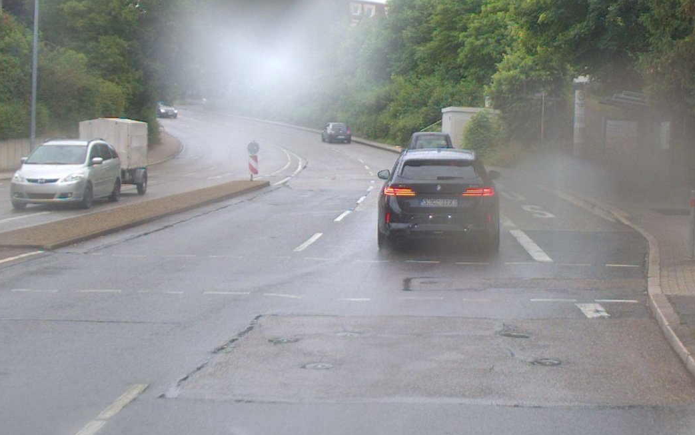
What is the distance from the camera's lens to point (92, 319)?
34.7ft

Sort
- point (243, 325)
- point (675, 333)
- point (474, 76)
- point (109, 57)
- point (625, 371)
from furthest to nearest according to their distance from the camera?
point (474, 76), point (109, 57), point (243, 325), point (675, 333), point (625, 371)

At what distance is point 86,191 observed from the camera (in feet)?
87.5

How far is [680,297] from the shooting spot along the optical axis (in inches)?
428

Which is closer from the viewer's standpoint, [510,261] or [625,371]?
[625,371]

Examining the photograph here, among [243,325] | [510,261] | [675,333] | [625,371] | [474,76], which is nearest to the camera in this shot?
[625,371]

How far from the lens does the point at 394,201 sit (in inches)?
611

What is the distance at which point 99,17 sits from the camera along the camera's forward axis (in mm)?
58573

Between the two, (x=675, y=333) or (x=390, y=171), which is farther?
(x=390, y=171)

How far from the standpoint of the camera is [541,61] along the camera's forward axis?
148 ft

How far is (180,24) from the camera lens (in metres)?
62.3

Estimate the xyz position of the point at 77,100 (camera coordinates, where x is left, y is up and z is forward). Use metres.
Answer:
(12.59, 5.26, 51.48)

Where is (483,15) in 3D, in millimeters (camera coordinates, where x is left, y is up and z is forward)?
(-9655, 13637, 75390)

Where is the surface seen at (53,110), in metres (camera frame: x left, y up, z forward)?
(13.14, 4.61, 49.44)

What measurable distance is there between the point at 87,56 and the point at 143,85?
3730 millimetres

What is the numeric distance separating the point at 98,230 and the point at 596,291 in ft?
34.2

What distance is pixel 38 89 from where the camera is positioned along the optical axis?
158 ft

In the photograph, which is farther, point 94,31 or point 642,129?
point 94,31

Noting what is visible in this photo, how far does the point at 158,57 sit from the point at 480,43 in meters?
22.4

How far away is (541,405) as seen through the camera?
6.82 meters

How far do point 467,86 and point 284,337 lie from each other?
65.7 m

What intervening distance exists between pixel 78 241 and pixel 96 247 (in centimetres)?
52

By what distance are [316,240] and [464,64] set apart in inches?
2286
